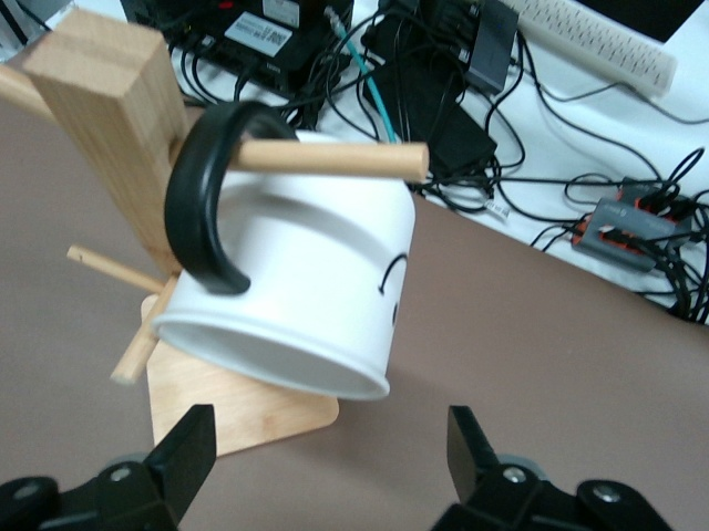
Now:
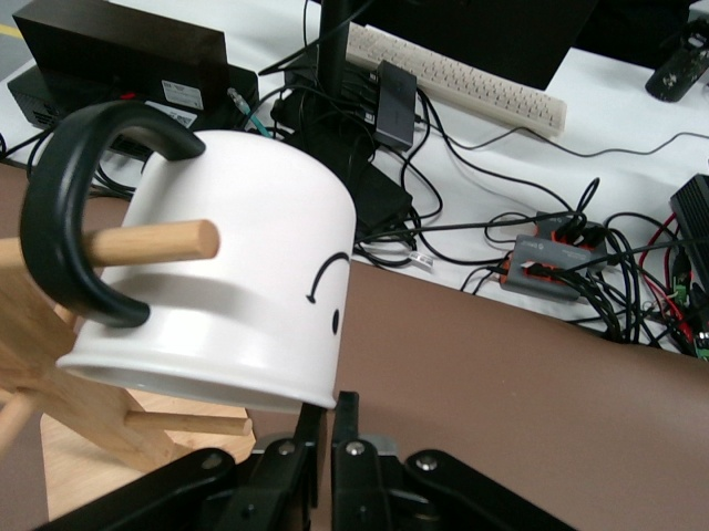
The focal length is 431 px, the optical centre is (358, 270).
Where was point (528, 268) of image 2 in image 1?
[606, 233]
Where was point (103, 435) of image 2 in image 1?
hidden
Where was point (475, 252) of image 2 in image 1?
[551, 210]
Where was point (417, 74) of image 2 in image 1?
[518, 11]
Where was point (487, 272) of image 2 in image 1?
[561, 231]
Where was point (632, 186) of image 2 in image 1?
out of view
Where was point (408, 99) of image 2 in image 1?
[506, 38]
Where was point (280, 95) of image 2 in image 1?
[373, 20]
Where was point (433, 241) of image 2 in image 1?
[510, 192]
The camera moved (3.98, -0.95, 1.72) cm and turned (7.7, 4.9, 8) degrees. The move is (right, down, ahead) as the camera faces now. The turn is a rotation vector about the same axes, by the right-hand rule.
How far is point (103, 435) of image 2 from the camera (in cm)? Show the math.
Same point in image 1: hidden, so can't triangulate
Depth ≈ 24.1 cm
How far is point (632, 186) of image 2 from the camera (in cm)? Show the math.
Same point in image 1: out of view, so can't triangulate
Depth ≈ 68.3 cm
